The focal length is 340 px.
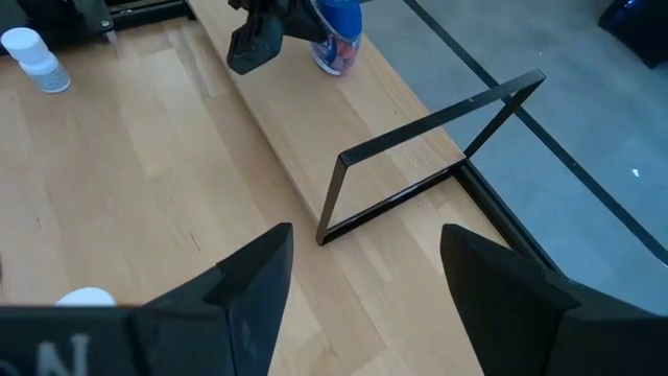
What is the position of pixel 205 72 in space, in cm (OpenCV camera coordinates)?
(-17.7, -15.8, 46.8)

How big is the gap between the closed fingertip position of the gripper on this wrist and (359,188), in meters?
0.25

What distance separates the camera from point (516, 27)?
204.3 cm

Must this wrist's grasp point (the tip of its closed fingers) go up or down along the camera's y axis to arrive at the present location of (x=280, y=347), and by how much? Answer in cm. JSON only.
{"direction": "down", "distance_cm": 13.6}

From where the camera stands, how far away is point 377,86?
0.44 meters

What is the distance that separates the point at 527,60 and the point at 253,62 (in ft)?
6.88

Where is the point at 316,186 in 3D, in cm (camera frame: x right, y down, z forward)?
(-1.6, 0.0, 35.6)

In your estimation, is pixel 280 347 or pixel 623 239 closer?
pixel 280 347

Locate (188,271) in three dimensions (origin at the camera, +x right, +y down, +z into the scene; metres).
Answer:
(-0.147, 0.086, 0.343)

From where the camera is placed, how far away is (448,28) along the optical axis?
76.23 inches

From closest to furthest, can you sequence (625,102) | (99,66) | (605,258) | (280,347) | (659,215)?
(280,347), (99,66), (605,258), (659,215), (625,102)

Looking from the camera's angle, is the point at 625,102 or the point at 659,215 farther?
the point at 625,102

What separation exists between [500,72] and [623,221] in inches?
36.62

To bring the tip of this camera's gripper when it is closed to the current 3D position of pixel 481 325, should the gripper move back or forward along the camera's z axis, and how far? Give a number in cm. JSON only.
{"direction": "back", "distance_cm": 2.7}

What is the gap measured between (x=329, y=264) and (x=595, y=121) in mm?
2008

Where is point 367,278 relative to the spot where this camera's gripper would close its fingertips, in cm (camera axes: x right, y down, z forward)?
(2.8, 8.1, 25.6)

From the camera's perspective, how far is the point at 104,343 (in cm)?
3.4

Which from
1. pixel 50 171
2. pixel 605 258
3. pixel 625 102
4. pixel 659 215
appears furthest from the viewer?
pixel 625 102

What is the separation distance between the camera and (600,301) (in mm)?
61

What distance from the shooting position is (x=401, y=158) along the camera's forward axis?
0.39 metres

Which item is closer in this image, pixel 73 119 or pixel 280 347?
pixel 280 347

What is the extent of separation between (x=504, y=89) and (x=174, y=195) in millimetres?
346

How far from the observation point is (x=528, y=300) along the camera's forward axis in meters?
0.07

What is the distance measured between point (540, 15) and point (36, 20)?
259.1 centimetres

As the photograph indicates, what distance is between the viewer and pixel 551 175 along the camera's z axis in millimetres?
1535

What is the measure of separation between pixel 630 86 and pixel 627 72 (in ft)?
0.37

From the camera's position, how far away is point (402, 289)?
0.36 metres
